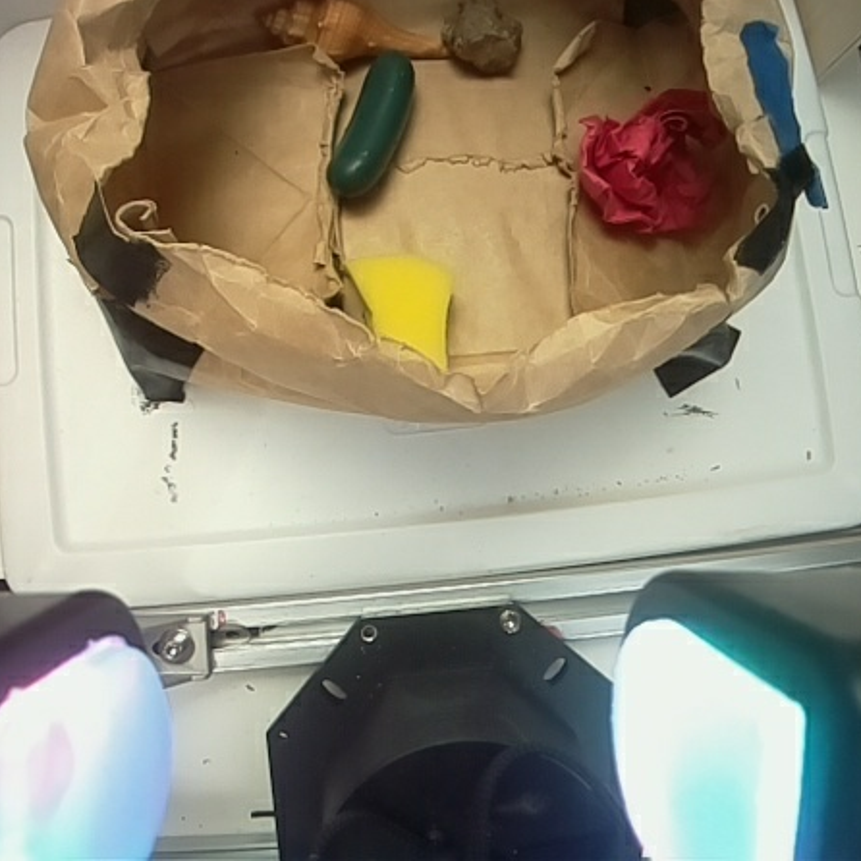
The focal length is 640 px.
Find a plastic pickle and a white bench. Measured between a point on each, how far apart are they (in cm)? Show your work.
Plastic pickle: at (369, 126), depth: about 27.2 cm
White bench: at (414, 483), depth: about 28.3 cm
Gap in the image plane: about 15.6 cm
Depth gap = 28.3 - 27.2 = 1.1 cm
Total distance = sqrt(gap in the image plane^2 + depth gap^2) = sqrt(15.6^2 + 1.1^2) = 15.6 cm
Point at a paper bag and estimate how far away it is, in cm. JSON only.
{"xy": [261, 323], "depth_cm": 16.6}
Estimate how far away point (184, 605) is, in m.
0.283
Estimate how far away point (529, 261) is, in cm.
28.3
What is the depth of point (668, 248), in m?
0.279
